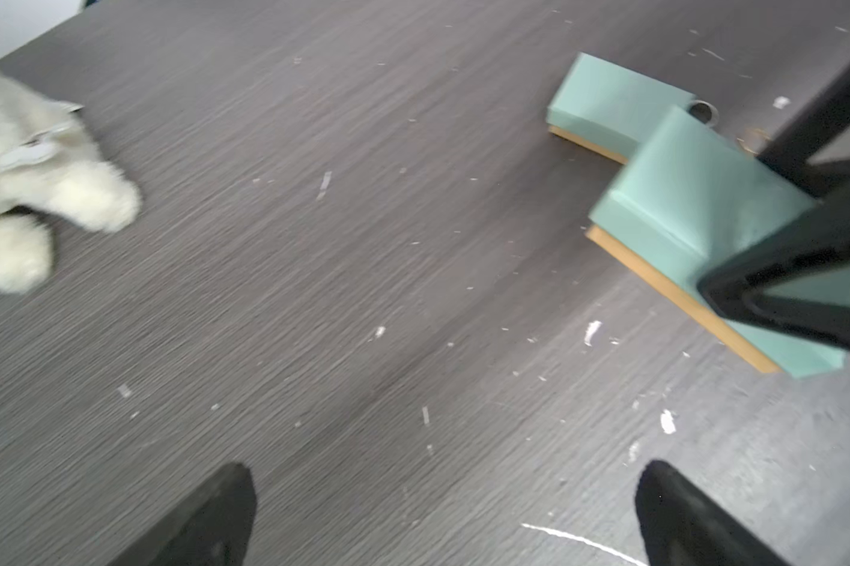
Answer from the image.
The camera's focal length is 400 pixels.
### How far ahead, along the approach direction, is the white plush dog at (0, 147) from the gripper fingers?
About 0.194 metres along the axis.

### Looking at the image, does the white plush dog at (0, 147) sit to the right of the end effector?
Nope

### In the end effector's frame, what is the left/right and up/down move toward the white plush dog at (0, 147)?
Shift 0.276 metres left and 0.031 metres up.

